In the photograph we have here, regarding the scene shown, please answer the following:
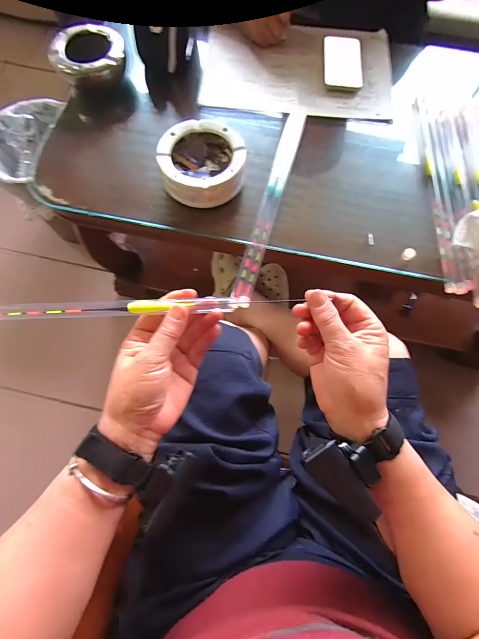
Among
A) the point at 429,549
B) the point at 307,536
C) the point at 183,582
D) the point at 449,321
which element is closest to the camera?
the point at 429,549

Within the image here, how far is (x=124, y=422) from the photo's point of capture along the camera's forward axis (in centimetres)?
26.3

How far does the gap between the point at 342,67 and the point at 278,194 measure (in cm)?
34.8

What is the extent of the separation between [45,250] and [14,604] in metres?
1.144

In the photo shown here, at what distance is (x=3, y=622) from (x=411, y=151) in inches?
31.46

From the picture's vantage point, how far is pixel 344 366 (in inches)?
10.72

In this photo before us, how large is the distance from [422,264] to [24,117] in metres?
0.983

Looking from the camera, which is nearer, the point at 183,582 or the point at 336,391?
the point at 336,391

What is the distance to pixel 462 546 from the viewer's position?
25.8cm

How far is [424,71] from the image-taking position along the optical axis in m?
0.823

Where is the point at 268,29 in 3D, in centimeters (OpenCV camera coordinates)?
(5.9, -59.3, 64.2)

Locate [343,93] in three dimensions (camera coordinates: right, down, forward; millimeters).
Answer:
(209, -453, 628)

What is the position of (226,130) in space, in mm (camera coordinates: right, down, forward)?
(-22, -317, 526)

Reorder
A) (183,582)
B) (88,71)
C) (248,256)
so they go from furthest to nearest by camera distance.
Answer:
1. (88,71)
2. (248,256)
3. (183,582)

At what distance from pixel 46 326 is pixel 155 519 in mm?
867

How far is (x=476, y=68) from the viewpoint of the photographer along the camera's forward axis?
28.52 inches

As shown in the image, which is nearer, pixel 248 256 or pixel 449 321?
pixel 248 256

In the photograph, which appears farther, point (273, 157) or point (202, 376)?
point (273, 157)

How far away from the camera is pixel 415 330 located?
954mm

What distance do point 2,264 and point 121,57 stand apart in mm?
1051

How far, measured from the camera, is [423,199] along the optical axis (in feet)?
1.800

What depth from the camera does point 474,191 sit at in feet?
1.783

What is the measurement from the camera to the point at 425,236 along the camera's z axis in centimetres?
52.7
